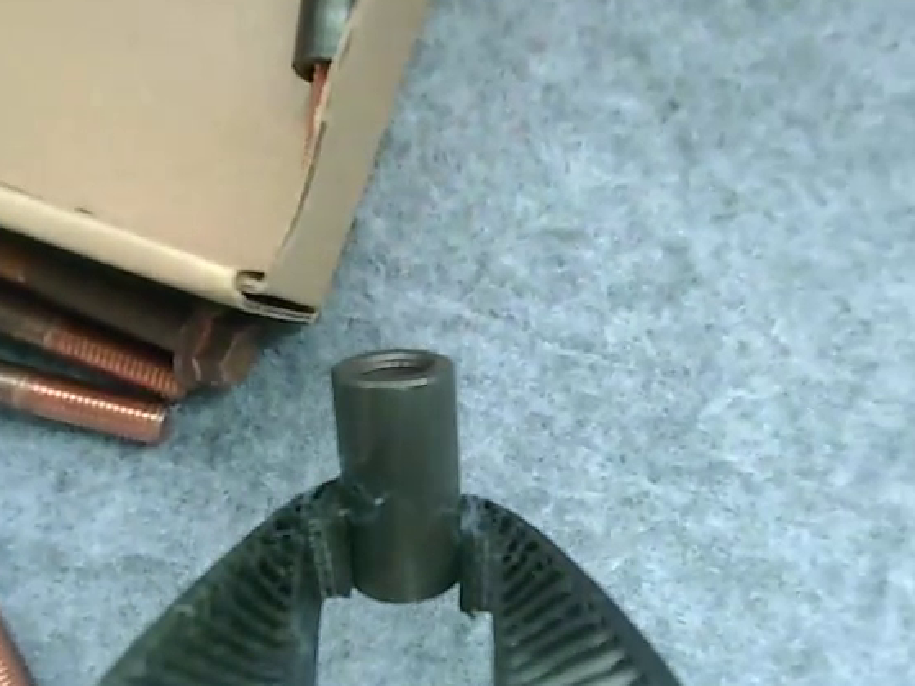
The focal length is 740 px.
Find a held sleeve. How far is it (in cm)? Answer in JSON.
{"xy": [395, 424], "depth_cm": 9.6}
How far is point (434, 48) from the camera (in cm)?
15.3
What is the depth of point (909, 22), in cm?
14.8
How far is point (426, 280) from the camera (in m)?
0.154
